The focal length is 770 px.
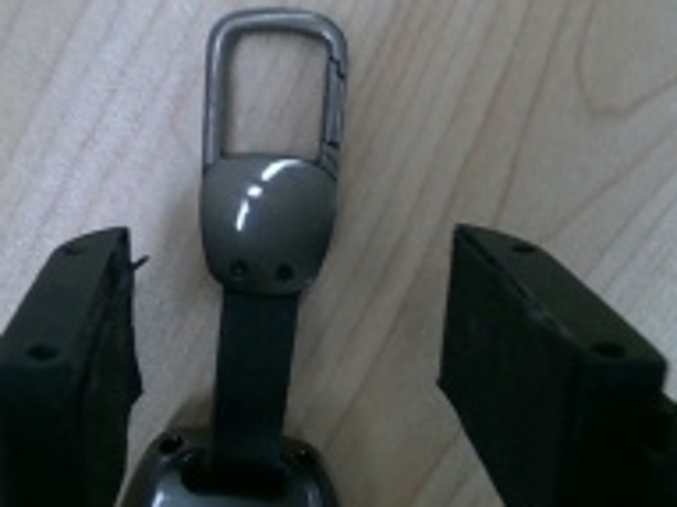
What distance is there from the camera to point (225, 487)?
11.9cm

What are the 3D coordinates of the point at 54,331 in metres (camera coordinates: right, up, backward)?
(-0.028, -0.008, -0.073)

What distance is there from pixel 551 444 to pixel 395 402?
5.8cm

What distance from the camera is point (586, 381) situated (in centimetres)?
7.4

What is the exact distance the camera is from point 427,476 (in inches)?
5.42

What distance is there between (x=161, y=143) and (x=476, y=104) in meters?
0.050

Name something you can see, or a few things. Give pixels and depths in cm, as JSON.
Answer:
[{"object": "rectangular carabiner clip", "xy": [221, 86], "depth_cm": 12.0}]

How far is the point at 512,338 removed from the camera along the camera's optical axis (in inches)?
3.37

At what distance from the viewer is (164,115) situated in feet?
0.400

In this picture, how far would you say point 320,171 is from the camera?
0.117 meters

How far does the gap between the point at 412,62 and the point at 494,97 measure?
0.046ft

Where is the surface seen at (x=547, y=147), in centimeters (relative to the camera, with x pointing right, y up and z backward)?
(3.2, 1.7, -12.7)

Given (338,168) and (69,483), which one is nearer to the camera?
(69,483)

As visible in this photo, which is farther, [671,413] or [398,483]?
[398,483]

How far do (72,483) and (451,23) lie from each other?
0.088m

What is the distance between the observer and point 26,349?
0.227ft

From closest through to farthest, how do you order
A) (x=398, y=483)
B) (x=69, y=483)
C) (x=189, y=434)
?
(x=69, y=483)
(x=189, y=434)
(x=398, y=483)

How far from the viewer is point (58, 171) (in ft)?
0.402
